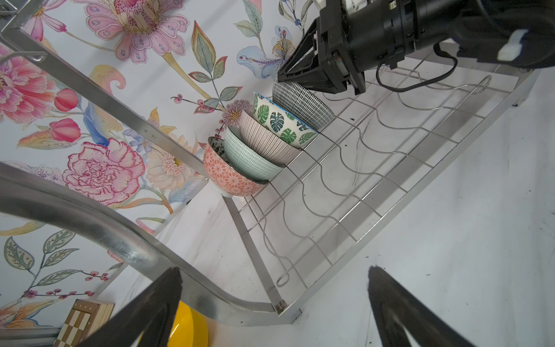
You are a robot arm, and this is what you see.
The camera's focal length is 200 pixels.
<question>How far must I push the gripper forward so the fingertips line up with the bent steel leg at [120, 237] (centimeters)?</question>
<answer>~3.5 centimeters</answer>
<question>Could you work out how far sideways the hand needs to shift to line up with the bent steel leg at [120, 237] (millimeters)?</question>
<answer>left: 99 millimeters</answer>
